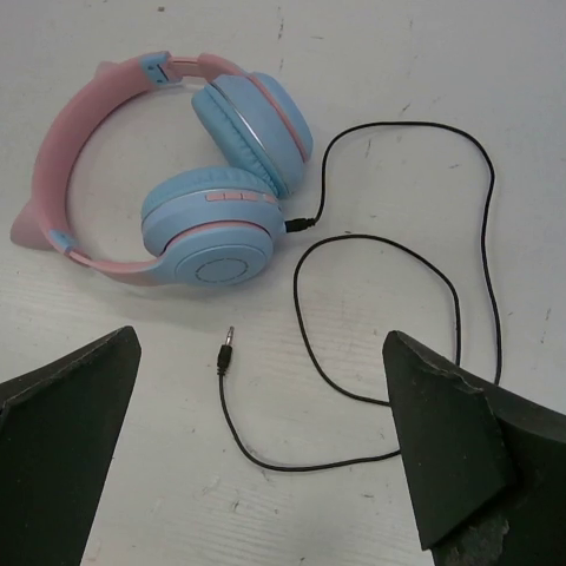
(1) Looking at a see-through print of this image from the printed side, is the pink headband at (41, 226) to the left or right of the blue ear cup at (212, 224)?
Solution: Left
(2) To push the blue ear cup at (212, 224) away from the pink headband at (41, 226), which side of the blue ear cup at (212, 224) does my hand go on, right or left, from the camera's view?
Solution: Left
